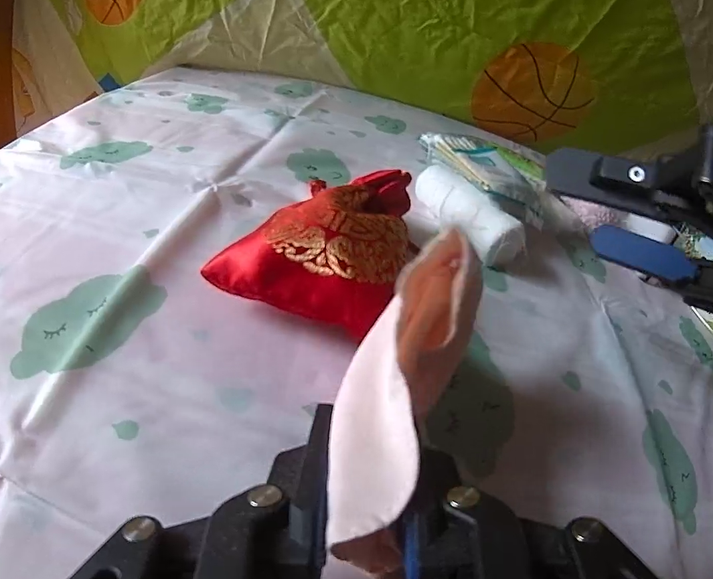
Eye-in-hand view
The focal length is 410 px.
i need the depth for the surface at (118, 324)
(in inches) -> Approximately 5.3in.
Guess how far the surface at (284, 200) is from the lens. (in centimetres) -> 23.1cm or so.
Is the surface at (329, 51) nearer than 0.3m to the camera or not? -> no
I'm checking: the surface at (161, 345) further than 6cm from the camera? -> yes
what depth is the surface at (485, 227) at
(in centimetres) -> Roughly 22.2cm from the viewpoint.
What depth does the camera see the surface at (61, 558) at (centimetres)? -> Around 7.0cm.
